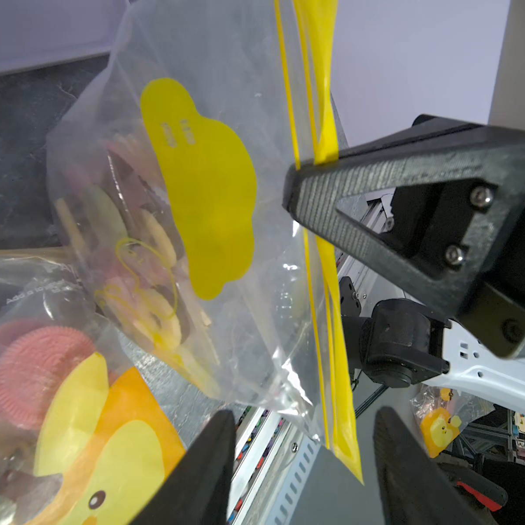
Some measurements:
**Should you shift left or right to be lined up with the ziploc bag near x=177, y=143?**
left

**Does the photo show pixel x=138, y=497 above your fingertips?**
no

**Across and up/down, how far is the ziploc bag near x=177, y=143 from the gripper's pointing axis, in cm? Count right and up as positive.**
[-4.6, 7.4]

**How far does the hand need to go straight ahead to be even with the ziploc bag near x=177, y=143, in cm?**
5.5

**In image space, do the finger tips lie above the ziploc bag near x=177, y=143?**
no

